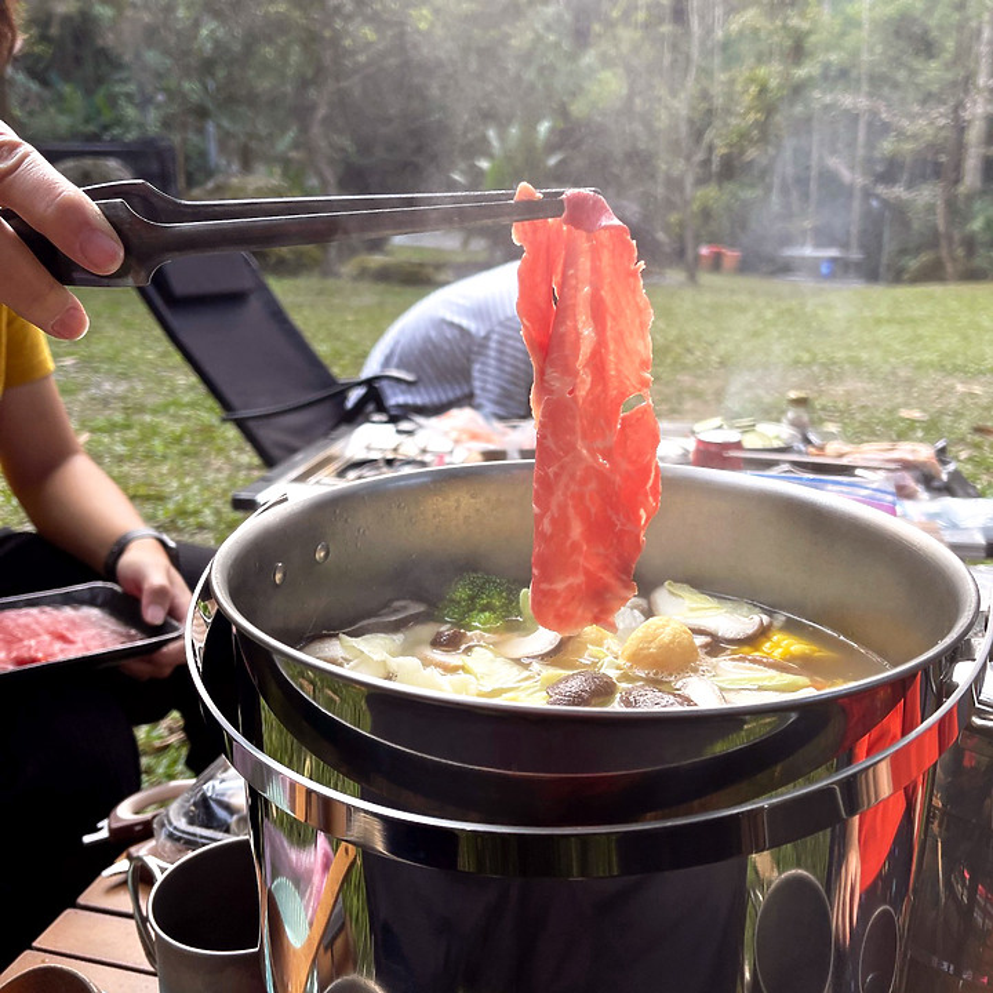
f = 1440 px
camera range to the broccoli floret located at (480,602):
23.1 inches.
